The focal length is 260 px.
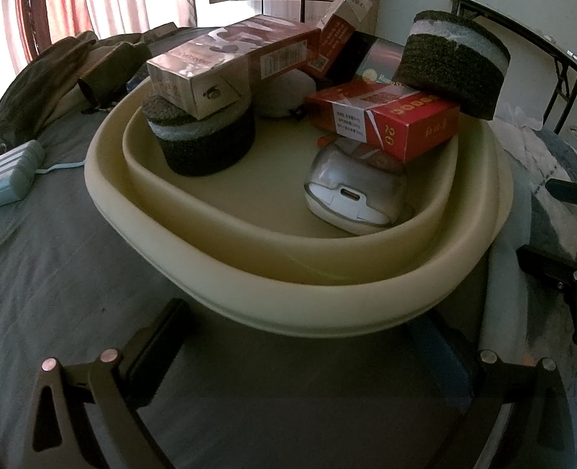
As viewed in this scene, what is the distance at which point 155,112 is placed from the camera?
0.353 feet

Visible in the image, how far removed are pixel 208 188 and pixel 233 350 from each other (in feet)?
0.266

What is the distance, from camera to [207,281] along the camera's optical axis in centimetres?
6.7

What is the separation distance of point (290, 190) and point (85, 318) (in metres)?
0.131

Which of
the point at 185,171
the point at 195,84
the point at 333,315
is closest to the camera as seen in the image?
the point at 333,315

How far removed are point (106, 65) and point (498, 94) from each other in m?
0.359

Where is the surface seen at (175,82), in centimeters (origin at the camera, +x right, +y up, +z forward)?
(-5.2, 6.8, 9.5)

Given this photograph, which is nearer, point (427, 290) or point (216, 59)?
point (427, 290)

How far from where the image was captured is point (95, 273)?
0.380 ft

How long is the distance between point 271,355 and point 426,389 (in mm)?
69

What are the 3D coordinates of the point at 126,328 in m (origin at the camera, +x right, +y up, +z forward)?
(-0.078, -0.045, 0.101)

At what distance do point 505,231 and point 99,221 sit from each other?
260mm

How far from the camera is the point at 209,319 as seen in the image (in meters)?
0.107

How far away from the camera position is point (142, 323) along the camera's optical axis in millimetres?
103

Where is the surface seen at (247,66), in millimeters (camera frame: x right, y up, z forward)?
(-19, 76, 100)

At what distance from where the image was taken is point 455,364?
0.064 m

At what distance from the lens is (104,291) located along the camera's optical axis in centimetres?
11.1

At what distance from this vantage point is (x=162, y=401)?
84mm

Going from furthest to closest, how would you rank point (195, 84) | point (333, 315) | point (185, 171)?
point (185, 171), point (195, 84), point (333, 315)

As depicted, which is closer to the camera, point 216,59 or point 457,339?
point 457,339

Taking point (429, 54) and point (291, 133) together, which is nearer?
point (429, 54)

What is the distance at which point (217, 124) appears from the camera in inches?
4.48

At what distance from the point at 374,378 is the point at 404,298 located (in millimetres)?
50
